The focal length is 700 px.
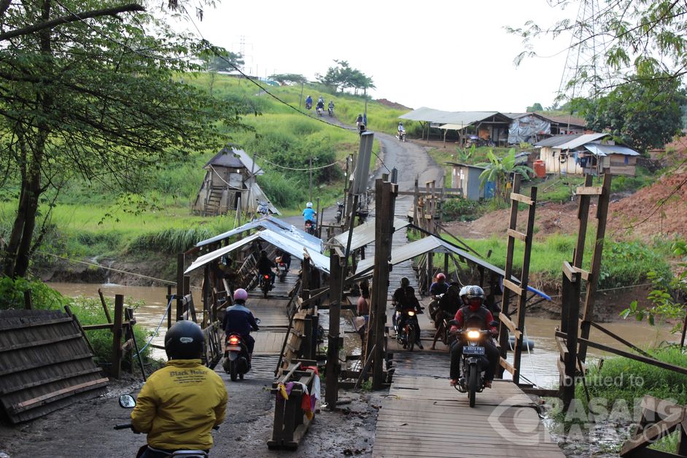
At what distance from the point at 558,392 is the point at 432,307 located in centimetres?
546

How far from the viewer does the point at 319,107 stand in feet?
202

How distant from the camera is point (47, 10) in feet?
31.2

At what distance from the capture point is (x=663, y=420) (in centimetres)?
410

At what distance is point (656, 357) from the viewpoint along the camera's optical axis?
10.6 metres

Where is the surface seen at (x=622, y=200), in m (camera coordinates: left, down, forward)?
(-12.94, -1.34, 32.34)

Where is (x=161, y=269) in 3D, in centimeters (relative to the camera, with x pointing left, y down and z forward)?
(733, 163, 2808)

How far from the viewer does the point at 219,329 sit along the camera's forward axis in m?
14.5

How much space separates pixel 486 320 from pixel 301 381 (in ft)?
7.28

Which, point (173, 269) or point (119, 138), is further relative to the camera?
point (173, 269)

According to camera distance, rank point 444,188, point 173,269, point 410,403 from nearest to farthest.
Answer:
point 410,403, point 173,269, point 444,188

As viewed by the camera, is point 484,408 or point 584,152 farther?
point 584,152

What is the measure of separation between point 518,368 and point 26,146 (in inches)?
322

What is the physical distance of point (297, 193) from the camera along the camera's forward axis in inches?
1641

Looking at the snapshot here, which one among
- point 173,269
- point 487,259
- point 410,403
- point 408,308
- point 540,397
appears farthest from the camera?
point 173,269

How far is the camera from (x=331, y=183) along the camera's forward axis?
45.5 meters

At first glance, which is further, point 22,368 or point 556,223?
point 556,223

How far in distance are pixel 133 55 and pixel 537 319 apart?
1795 cm

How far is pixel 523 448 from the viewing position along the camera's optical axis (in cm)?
605

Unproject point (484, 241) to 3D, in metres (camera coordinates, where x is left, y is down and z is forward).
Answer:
(-5.68, 0.48, 28.08)

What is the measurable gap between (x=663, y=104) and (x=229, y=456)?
632 cm

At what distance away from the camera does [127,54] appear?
30.2ft

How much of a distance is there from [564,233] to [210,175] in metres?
17.3
